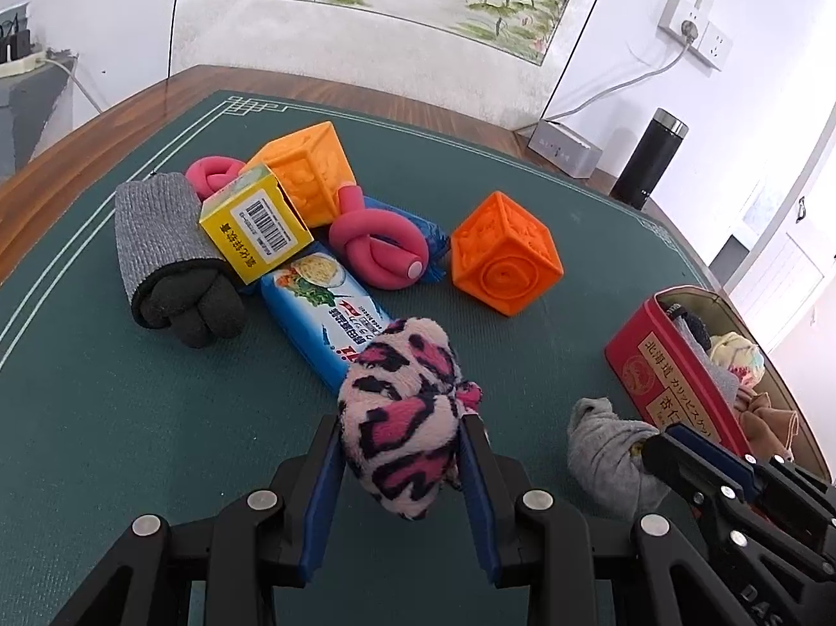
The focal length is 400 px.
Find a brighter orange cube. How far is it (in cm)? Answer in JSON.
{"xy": [507, 263], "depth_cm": 23.6}
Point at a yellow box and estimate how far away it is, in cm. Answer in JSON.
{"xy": [257, 222], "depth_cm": 18.1}
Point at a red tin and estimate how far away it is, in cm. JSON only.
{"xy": [668, 378], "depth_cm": 22.0}
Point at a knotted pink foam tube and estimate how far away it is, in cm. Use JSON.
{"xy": [379, 244], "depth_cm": 23.5}
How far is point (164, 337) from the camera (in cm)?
17.9
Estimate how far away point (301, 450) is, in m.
0.16
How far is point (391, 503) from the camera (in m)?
0.10
